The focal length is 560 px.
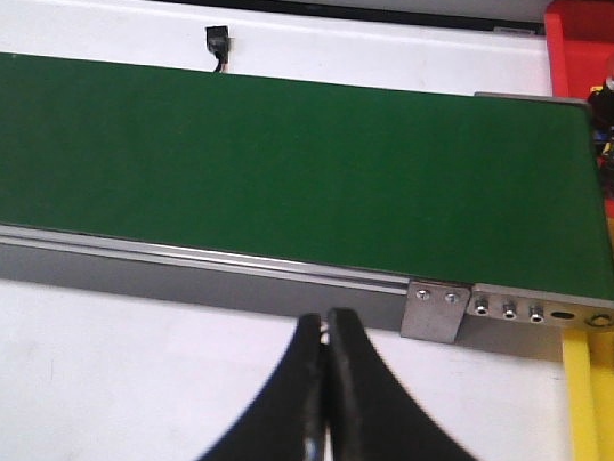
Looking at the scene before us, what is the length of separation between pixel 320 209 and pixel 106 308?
6.35 inches

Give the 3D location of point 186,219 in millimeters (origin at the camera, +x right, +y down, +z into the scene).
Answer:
(-70, -6, 331)

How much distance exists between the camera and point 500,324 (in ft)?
1.172

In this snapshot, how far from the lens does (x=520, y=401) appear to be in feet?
1.084

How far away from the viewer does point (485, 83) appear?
486mm

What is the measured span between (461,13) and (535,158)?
24.2cm

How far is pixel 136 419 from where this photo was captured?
0.338 meters

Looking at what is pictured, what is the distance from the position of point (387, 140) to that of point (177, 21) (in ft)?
1.003

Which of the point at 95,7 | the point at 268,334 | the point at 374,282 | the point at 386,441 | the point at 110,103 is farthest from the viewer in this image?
the point at 95,7

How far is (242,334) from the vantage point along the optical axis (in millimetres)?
365

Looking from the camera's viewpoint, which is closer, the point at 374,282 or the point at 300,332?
the point at 300,332

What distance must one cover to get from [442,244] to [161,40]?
0.366m

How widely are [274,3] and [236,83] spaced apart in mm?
206

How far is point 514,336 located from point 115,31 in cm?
45.5

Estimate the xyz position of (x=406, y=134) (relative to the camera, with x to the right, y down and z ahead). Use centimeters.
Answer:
(6.5, -6.3, 36.3)

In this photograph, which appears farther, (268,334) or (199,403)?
(268,334)

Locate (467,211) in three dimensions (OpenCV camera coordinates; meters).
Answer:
(0.094, -0.011, 0.325)

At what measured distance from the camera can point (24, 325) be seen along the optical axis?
377 millimetres

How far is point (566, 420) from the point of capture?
1.061 feet

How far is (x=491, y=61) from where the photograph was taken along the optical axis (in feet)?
1.647

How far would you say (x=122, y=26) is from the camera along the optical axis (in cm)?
55.3

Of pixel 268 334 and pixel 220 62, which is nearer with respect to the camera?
pixel 268 334

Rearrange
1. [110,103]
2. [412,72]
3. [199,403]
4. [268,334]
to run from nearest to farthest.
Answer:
[199,403] < [268,334] < [110,103] < [412,72]
